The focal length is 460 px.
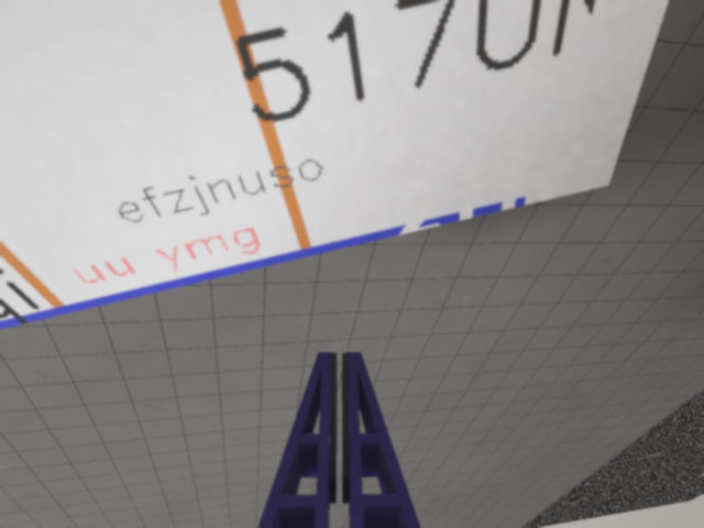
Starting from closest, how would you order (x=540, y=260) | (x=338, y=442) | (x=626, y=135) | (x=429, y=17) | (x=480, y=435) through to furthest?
(x=429, y=17), (x=626, y=135), (x=540, y=260), (x=338, y=442), (x=480, y=435)

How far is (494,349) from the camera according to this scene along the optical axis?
170mm

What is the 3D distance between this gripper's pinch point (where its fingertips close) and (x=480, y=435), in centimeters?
15.7

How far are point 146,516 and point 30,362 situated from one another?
0.136m

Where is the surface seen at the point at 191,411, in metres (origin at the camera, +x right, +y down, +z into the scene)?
(-0.056, 0.052, 0.163)

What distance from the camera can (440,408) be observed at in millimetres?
198

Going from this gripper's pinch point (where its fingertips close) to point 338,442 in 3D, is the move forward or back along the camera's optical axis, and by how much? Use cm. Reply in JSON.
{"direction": "forward", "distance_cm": 10.4}

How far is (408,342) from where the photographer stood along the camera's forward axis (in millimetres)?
157

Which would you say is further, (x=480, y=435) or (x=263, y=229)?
(x=480, y=435)

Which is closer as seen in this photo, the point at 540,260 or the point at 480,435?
the point at 540,260

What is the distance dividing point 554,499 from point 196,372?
1.048ft

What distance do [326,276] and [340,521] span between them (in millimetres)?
227

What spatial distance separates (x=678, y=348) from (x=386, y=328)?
0.138 m

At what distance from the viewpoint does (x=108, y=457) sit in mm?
176

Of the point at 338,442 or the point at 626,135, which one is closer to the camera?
the point at 626,135

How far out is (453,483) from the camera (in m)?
0.275

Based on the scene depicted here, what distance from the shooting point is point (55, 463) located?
6.77 inches

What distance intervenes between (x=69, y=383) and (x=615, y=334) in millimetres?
191

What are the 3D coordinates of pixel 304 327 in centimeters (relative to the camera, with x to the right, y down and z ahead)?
(-1.4, 1.9, 14.0)

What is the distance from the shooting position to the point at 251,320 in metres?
0.133

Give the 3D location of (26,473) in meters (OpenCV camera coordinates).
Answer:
(-0.122, 0.078, 0.173)

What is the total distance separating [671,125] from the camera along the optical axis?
0.110 meters

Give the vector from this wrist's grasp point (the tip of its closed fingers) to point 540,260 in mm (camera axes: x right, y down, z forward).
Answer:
(59, -23, 37)

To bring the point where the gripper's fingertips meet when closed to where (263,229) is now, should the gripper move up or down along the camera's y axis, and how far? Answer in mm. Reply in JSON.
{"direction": "up", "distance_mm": 26}

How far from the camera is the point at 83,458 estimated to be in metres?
0.173

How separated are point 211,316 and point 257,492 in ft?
0.461

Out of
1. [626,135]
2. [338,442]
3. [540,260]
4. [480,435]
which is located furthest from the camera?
[480,435]
